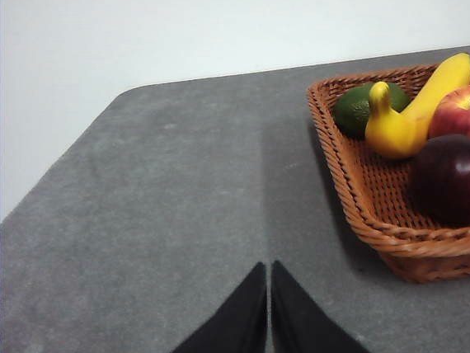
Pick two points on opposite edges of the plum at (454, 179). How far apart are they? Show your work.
Physical size ≈ 6.5 cm
Opposite edges: (446, 222), (464, 135)
Apparent size = √((464 − 446)² + (222 − 135)²) = 89 px
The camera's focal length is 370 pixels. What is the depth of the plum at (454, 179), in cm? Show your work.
Depth = focal length × physical size / apparent size = 370 × 6.5 / 89 = 27.0 cm
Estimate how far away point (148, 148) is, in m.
0.48
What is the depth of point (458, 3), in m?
0.67
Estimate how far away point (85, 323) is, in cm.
25.9
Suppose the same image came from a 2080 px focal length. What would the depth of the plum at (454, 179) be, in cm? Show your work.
Depth = focal length × physical size / apparent size = 2080 × 6.5 / 89 = 151.9 cm
